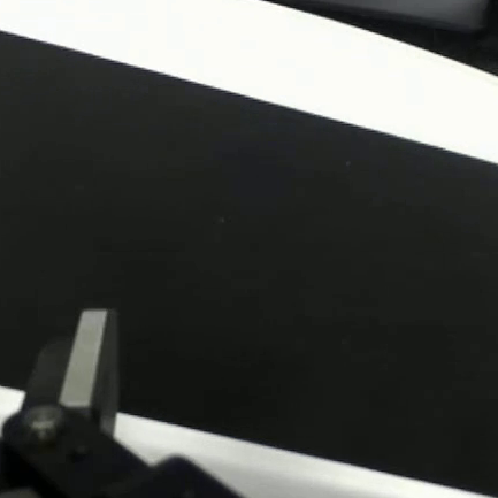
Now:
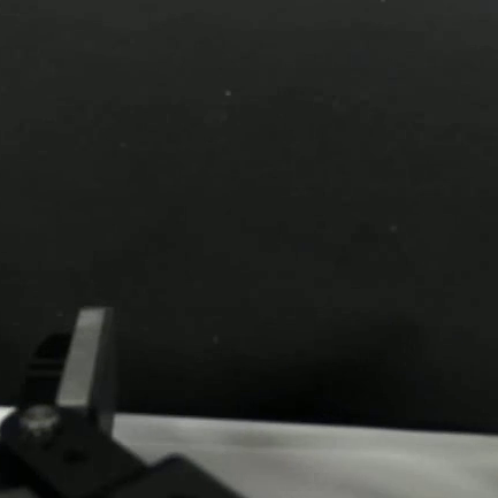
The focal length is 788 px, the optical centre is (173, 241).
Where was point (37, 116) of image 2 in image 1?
[69, 221]
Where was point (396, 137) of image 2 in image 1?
[352, 269]
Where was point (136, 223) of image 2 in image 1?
[138, 316]
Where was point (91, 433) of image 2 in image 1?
on the gripper
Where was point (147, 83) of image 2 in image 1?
[161, 205]
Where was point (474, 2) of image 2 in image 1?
[418, 173]
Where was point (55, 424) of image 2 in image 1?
on the gripper
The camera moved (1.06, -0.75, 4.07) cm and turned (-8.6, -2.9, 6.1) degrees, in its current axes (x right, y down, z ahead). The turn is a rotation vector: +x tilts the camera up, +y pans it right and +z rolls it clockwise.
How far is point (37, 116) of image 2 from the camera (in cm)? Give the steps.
In image 1: (69, 221)
Lens distortion: small
Without the rotation = (69, 221) rotated by (8.6, 2.9, -6.1) degrees = (100, 111)
Shift in x = 100 - 37 = 63 px
Pixels from centre = 100 - 173 = -73 px
Depth = (focal length · move right - pixels from centre · move ahead) / shift = (788 · 1.06 - (-73) · 4.07) / 63 = (835.28 - (-297.11)) / 63 = 1132.39 / 63 = 18.0 cm
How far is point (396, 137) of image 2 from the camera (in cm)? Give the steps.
In image 1: (352, 269)
Lens distortion: small
Without the rotation = (352, 269) rotated by (8.6, 2.9, -6.1) degrees = (392, 128)
Shift in y = 128 - 137 = -9 px, too small to triangulate
Estimated depth ≈ 17.3 cm
